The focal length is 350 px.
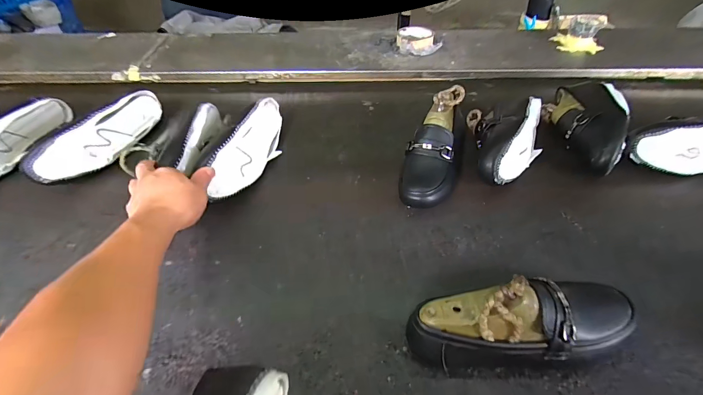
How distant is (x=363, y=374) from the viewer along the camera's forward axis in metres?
0.375

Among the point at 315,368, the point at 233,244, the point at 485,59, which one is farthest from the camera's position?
the point at 485,59

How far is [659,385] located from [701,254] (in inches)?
8.23

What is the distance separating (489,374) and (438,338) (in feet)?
0.276

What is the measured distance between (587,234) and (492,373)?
25.4cm

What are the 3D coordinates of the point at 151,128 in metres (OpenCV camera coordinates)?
(-0.381, -0.131, 0.669)

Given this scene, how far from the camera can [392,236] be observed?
49.7cm

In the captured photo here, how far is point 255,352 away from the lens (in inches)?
15.38

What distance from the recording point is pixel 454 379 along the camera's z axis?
366mm

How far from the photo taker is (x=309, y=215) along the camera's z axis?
0.530 metres

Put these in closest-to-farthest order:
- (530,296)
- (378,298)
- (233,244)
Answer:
1. (530,296)
2. (378,298)
3. (233,244)

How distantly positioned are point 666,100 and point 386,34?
667mm

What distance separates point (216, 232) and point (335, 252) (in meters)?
0.172

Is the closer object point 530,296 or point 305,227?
point 530,296

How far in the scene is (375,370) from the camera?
37.7 centimetres

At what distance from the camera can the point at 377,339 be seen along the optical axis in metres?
0.399

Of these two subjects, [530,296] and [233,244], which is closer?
[530,296]

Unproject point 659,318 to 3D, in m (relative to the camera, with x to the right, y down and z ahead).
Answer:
(0.362, 0.143, 0.413)

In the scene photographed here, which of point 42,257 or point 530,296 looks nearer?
point 530,296

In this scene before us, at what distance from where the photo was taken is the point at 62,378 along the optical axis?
0.662 feet

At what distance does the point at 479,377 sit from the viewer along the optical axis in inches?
14.54

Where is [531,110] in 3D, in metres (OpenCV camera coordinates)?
(0.299, -0.144, 0.584)

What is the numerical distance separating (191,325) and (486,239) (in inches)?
15.53
